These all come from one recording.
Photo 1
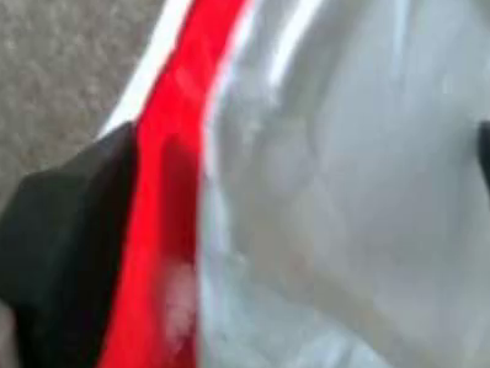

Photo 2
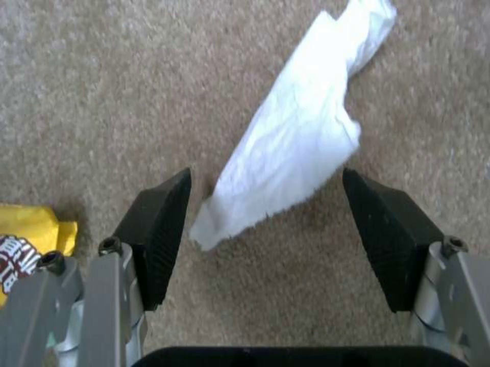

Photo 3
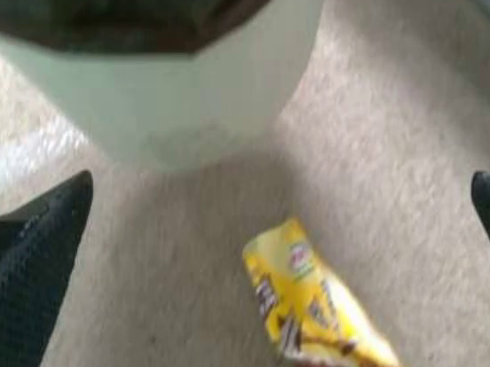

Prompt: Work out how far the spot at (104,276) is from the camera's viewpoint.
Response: Around 0.35 m

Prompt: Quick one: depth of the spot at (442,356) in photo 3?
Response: Around 0.30 m

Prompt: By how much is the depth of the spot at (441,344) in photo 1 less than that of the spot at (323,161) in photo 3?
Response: 0.26 m

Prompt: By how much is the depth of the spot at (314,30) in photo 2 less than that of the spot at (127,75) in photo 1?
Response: 0.04 m

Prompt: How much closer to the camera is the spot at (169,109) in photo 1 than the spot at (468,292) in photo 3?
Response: 0.18 m

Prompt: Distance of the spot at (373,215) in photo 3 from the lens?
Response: Around 0.35 m

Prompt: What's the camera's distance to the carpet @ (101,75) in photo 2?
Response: Around 0.16 m

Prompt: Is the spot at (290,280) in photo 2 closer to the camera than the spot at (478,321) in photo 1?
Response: No

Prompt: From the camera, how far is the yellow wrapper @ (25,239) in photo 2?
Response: Around 0.14 m

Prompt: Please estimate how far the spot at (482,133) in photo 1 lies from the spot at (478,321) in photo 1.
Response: Around 0.03 m

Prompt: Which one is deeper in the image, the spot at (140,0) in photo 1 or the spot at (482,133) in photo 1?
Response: The spot at (140,0) in photo 1

